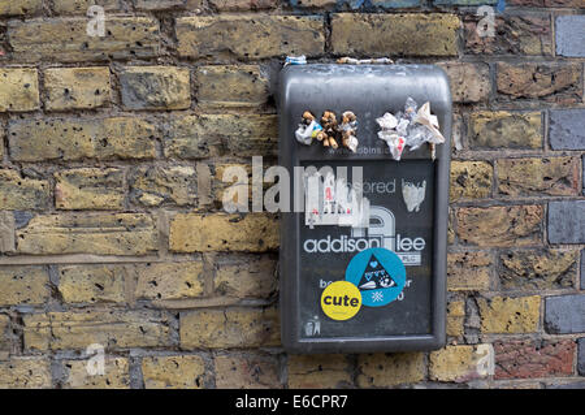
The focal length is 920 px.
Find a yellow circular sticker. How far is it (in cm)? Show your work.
Position in the image: (341, 301)
Edge pixels: (323, 308), (359, 292)
Size in the image = sqrt((359 - 323)**2 + (308 - 292)**2) = 39 px
Real size ~ 5.7 cm
Depth = focal length * real size / size in the image = 920 * 5.7 / 39 = 134.5 cm
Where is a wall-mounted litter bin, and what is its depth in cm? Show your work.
Position in the image: (393, 199)
Edge pixels: (362, 66), (364, 350)
Size in the image = sqrt((364 - 362)**2 + (350 - 66)**2) = 284 px
Real size ~ 40.0 cm
Depth = focal length * real size / size in the image = 920 * 40.0 / 284 = 129.6 cm
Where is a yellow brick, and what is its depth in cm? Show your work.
Position in the image: (96, 329)
Edge pixels: (24, 331), (170, 329)
Size in the image = sqrt((170 - 24)**2 + (331 - 329)**2) = 146 px
Real size ~ 22.0 cm
Depth = focal length * real size / size in the image = 920 * 22.0 / 146 = 138.6 cm
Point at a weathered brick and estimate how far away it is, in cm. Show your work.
Position in the image: (250, 37)
Edge pixels: (177, 37), (324, 35)
Size in the image = sqrt((324 - 177)**2 + (37 - 35)**2) = 147 px
Real size ~ 21.4 cm
Depth = focal length * real size / size in the image = 920 * 21.4 / 147 = 133.9 cm
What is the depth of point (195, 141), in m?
1.345
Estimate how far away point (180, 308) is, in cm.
137.3
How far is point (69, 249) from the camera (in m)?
1.351
